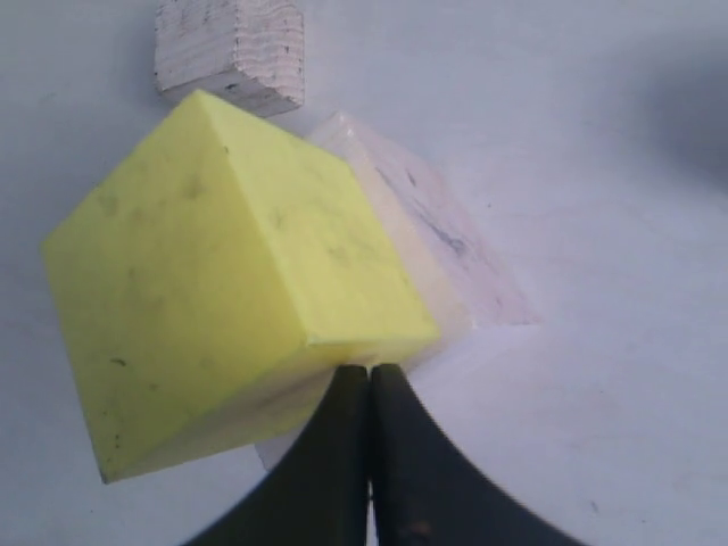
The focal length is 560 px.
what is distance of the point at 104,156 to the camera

359 mm

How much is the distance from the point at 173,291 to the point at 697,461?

172 mm

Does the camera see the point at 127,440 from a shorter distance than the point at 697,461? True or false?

true

